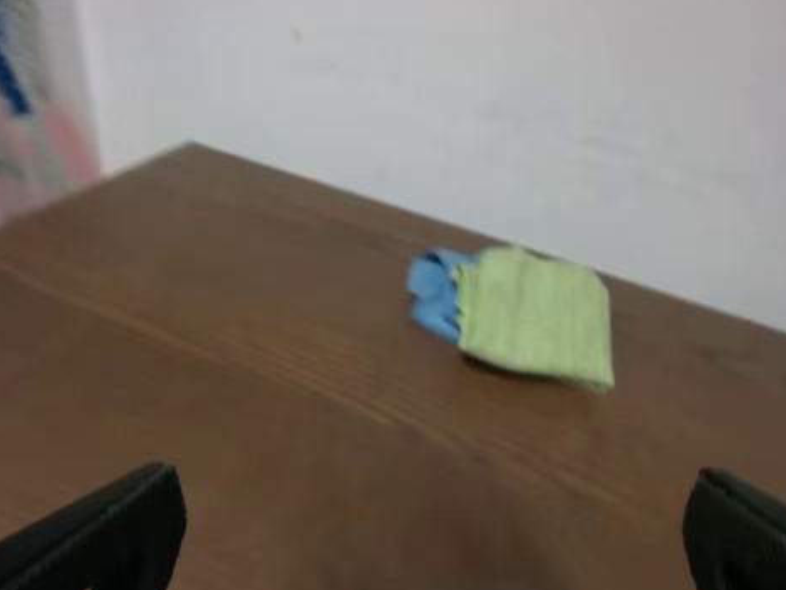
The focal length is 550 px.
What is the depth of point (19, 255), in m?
0.528
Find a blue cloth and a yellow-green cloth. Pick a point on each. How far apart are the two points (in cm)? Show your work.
Blue cloth: pixel (431, 282), depth ~ 55.7 cm
Yellow-green cloth: pixel (532, 299), depth ~ 51.4 cm
Offset across the image ~ 9.6 cm
Depth offset = 55.7 - 51.4 = 4.3 cm
Distance = sqrt(offset across the image**2 + depth offset**2) = sqrt(9.6**2 + 4.3**2) = 10.5 cm
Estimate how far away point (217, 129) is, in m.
0.826
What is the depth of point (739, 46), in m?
0.571
